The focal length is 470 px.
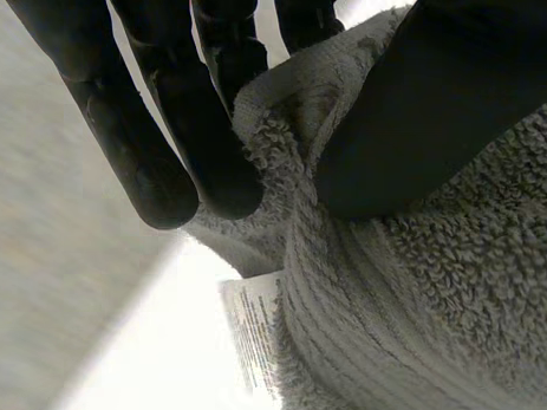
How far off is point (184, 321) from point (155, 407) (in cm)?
9.1

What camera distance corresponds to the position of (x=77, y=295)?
59.6cm

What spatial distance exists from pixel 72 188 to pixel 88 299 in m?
0.14

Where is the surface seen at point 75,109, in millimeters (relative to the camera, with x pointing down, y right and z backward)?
(-117, -242, -579)

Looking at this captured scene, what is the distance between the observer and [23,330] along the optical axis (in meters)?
0.57

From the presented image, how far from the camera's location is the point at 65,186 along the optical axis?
0.58 meters

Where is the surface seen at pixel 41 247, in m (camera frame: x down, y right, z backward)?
(0.052, -0.282, -0.573)

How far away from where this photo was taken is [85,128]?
0.59 m

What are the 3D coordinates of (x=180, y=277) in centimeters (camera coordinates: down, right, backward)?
(8.8, -11.3, -56.5)

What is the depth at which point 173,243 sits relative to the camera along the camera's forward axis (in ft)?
2.11

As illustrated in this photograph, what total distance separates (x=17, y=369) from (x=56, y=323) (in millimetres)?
69

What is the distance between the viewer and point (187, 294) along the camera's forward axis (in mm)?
525

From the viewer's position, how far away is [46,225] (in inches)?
22.60

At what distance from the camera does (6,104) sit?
0.55m

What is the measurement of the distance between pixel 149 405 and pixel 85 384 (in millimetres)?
175

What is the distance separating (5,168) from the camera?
55.0 cm
